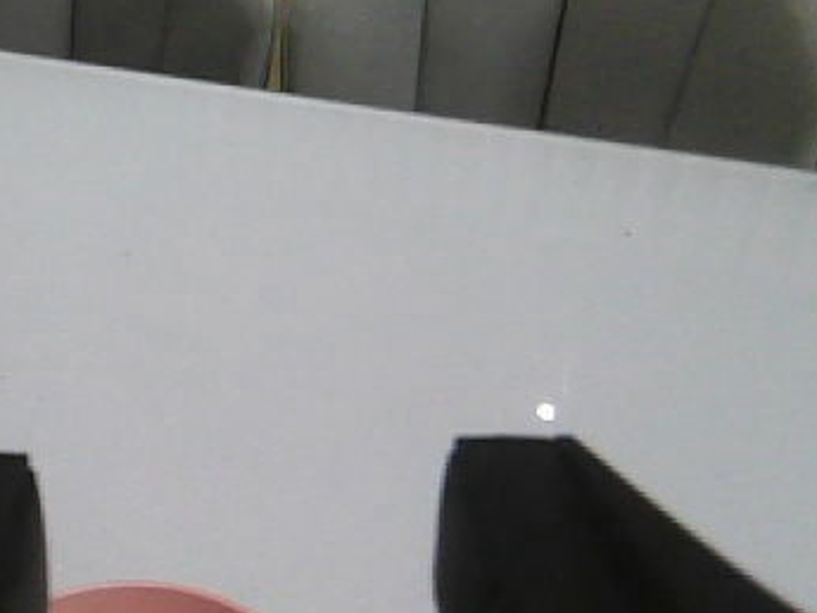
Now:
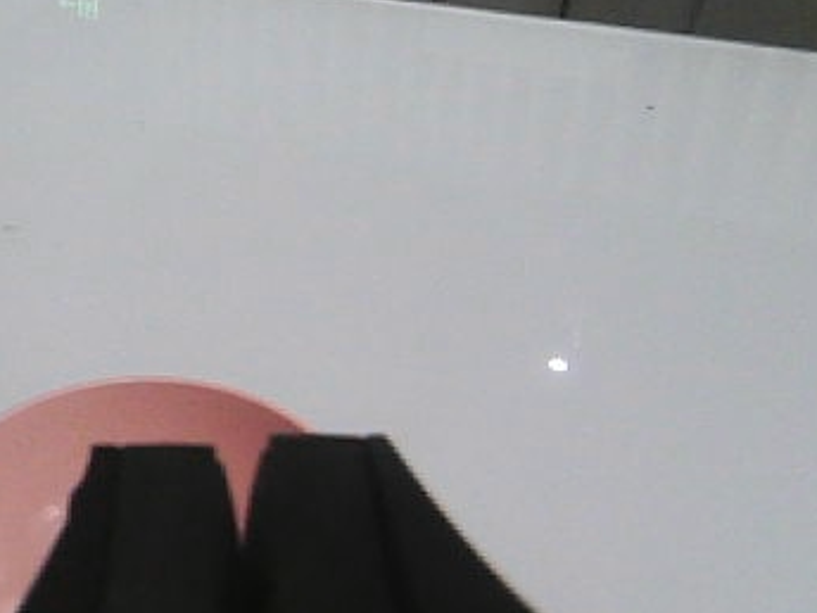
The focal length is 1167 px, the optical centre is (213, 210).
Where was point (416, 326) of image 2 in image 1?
[397, 491]
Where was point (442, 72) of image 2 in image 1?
[424, 193]
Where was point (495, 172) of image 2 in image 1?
[475, 309]
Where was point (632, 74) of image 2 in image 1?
[612, 195]
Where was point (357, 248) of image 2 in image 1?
[339, 399]
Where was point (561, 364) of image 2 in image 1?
hidden
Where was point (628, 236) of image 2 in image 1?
[606, 383]
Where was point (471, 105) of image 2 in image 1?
[452, 232]
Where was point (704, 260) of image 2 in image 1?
[681, 411]
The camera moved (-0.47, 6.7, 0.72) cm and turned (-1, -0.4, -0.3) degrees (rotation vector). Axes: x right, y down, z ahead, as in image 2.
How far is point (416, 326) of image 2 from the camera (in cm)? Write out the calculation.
Same point in image 1: (397, 491)
Lens distortion: small
With the camera's turn undone = (397, 491) rotated by (1, 0.4, 0.3) degrees = (403, 471)
Shift in y = 471 - 326 = 145 px
Pixels from centre = 471 - 210 = 261 px
Depth = (focal length * move down - pixels from centre * move ahead) / shift = (1167 * 6.7 - 261 * 0.72) / 145 = (7818.9 - 187.92) / 145 = 7630.98 / 145 = 52.6 cm
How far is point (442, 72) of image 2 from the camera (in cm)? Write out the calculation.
Same point in image 1: (424, 193)
Lens distortion: small
With the camera's turn undone = (424, 193) rotated by (1, 0.4, 0.3) degrees = (433, 174)
Shift in y = 174 - 72 = 102 px
Pixels from centre = 174 - 210 = -36 px
Depth = (focal length * move down - pixels from centre * move ahead) / shift = (1167 * 6.7 - (-36) * 0.72) / 102 = (7818.9 - (-25.92)) / 102 = 7844.82 / 102 = 76.9 cm
